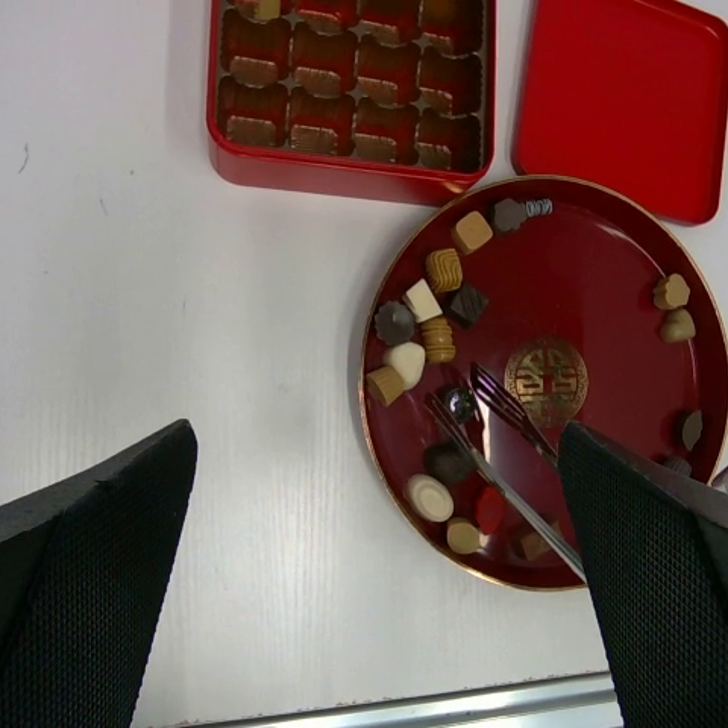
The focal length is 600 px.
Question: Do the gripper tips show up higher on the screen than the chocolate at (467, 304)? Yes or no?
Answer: no

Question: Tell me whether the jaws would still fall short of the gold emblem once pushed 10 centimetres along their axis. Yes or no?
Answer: yes

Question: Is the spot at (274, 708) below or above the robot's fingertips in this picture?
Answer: below

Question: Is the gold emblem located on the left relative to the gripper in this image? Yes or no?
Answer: no

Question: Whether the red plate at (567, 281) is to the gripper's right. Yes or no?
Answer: yes

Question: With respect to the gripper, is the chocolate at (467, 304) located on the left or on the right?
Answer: right

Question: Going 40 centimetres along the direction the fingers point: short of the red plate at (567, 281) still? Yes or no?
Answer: no

